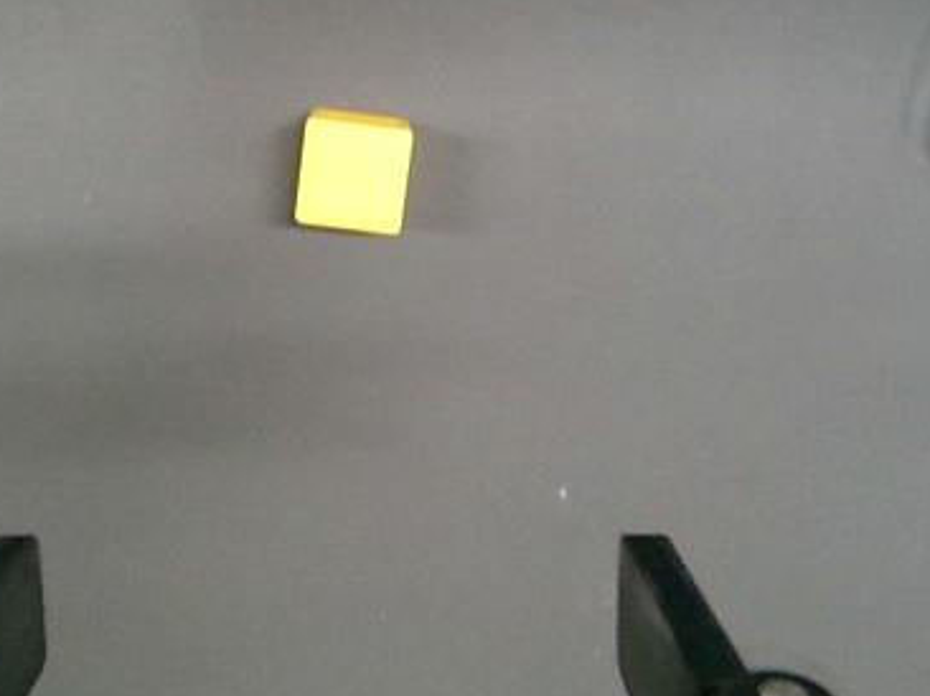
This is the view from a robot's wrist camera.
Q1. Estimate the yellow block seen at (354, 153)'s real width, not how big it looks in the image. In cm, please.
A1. 5.1

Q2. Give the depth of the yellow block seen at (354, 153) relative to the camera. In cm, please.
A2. 46.1

